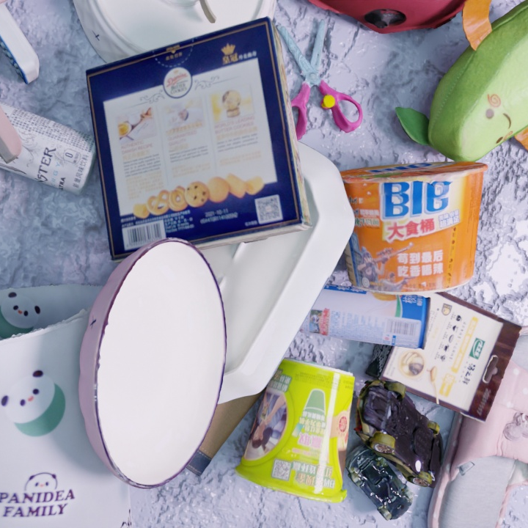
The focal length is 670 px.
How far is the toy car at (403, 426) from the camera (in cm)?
69.7
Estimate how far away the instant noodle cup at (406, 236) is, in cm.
66.1
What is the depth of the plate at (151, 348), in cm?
53.0
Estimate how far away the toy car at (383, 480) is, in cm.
72.1
